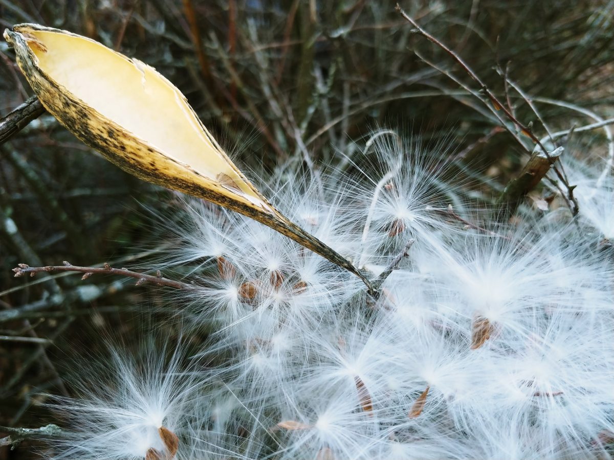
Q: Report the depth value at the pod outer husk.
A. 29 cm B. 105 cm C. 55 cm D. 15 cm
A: D. 15 cm
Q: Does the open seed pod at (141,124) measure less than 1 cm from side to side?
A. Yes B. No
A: B. No
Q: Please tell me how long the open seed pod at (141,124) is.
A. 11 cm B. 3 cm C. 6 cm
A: A. 11 cm
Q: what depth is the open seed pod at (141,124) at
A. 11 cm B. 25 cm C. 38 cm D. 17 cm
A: D. 17 cm
